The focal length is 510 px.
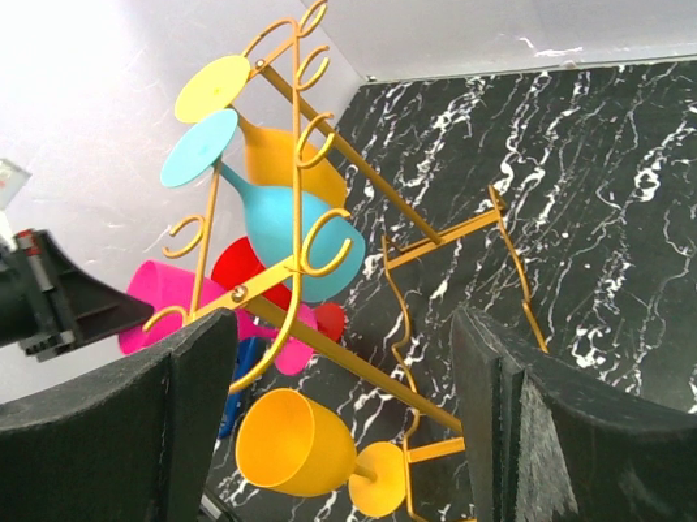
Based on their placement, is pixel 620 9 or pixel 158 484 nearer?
pixel 158 484

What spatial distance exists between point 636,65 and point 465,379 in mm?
645

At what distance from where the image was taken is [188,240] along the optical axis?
833 millimetres

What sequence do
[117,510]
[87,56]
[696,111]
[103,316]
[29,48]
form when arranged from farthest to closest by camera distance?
[87,56] > [29,48] > [696,111] > [103,316] > [117,510]

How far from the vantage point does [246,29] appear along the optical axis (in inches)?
32.75

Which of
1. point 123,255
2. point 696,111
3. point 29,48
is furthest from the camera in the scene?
point 123,255

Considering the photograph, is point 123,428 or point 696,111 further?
point 696,111

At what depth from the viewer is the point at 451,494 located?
0.481 m

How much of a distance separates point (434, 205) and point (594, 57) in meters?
0.287

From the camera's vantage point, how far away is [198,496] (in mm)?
115

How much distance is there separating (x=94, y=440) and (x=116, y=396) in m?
0.012

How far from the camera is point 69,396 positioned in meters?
0.081

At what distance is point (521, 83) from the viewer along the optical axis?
71.6 cm

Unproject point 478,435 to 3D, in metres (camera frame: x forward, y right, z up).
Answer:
(0.115, 0.030, -0.040)

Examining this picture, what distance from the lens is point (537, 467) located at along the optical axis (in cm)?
7.8

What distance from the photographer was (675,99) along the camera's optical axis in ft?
1.821

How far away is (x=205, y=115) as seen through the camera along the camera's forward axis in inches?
16.23

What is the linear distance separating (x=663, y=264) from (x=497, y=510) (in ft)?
1.513

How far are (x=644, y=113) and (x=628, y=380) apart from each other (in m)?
0.319

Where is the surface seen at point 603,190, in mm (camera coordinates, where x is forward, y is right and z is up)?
(550, 282, 78)

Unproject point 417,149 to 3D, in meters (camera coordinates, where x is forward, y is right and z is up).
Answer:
(0.776, 0.105, 0.170)

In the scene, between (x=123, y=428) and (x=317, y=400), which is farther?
(x=317, y=400)

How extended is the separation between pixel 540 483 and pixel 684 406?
0.417 metres
